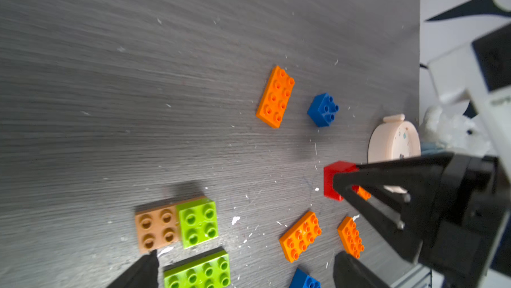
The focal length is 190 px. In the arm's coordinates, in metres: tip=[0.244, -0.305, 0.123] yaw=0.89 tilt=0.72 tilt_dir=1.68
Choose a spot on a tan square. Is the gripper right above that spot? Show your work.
Tan square: pixel (157, 228)
Spot straight below the gripper: (194, 224)
Error right in the picture ≈ -0.025 m
Error up in the picture ≈ -0.004 m
Picture right, in the arm's axes = (cos(yaw), sin(yaw)) = (cos(0.89), sin(0.89)) = (0.629, 0.777)
Picture up, in the arm's axes = (-sin(yaw), cos(yaw)) = (-0.777, 0.629)
Move = error right × picture right + error up × picture up = -0.025 × (0.629, 0.777) + (-0.004) × (-0.777, 0.629) = (-0.013, -0.022) m
New position = tip + move = (0.244, -0.305) + (-0.013, -0.022) = (0.231, -0.327) m
Length of the move = √((-0.013)² + (-0.022)²) = 0.026 m
Lined up (within 0.02 m)? 0.026 ≥ 0.02, so no
